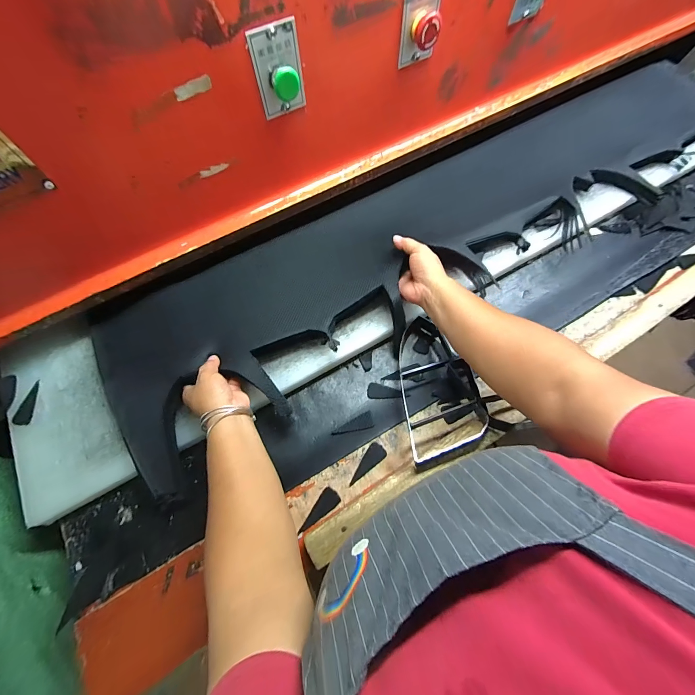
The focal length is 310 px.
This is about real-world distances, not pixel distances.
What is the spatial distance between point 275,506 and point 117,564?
272mm

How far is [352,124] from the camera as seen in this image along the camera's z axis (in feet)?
1.648

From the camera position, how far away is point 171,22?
0.304 m

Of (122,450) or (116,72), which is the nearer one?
(116,72)

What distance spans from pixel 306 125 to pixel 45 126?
0.305 m

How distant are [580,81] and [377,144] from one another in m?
0.490

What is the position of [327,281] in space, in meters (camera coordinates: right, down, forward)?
(-0.045, -0.152, 0.718)

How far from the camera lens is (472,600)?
178 mm

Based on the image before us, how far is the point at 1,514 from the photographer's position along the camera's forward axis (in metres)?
0.460

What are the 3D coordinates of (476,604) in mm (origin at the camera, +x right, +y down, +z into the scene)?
(73, 145, 177)

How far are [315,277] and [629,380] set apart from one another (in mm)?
571

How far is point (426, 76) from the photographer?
0.500 m

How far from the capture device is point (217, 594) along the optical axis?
290 millimetres

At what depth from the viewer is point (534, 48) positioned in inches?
21.82

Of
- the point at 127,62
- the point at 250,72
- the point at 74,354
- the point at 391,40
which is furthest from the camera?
the point at 74,354

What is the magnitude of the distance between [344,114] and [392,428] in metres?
0.491

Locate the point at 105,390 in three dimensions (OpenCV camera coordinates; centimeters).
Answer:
(-37.4, 6.6, 48.6)

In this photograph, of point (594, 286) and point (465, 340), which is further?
point (594, 286)

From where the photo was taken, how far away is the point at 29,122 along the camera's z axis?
30.9 centimetres

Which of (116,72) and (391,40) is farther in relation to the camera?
(391,40)

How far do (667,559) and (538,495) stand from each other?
6.7cm

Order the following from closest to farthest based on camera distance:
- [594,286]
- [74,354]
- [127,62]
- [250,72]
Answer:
[127,62] < [250,72] < [74,354] < [594,286]

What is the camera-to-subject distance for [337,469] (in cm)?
47.0
